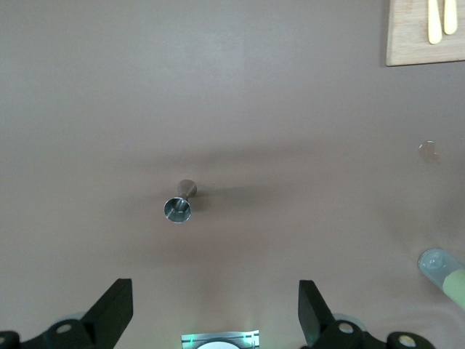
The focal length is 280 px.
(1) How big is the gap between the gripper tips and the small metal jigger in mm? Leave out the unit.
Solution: 334
